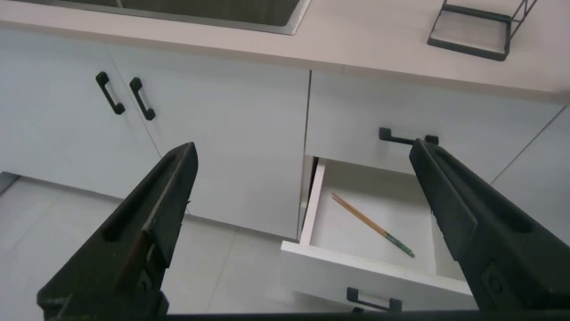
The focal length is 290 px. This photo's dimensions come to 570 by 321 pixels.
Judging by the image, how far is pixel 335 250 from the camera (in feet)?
2.039

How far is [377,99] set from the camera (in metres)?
0.433

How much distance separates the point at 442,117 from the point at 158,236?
454 millimetres

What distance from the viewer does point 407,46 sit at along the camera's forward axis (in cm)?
42.1

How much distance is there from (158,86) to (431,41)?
18.15 inches

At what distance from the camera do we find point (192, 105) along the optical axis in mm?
540

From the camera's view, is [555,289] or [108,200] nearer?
[555,289]

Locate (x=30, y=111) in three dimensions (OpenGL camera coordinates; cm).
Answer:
(-61.3, 13.5, -69.3)

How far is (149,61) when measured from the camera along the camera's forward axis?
0.482 m

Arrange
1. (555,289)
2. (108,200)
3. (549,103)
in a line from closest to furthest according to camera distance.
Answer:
(555,289)
(549,103)
(108,200)

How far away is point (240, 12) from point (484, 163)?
484mm

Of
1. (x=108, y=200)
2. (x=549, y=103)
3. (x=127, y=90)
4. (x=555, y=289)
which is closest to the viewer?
(x=555, y=289)

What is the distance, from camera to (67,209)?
41.10 inches

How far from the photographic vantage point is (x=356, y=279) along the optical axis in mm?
498

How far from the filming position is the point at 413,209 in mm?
706

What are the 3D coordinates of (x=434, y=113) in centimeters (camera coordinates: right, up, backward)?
(23.0, 7.9, -42.8)

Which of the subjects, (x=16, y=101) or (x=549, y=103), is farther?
(x=16, y=101)

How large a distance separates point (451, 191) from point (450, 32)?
1.521 ft

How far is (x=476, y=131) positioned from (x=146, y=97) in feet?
1.901

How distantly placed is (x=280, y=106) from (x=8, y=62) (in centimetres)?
57.1

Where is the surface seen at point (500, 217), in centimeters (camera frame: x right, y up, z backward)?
(6.5, -1.5, -8.4)

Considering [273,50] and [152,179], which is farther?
[273,50]

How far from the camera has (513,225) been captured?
0.081 meters
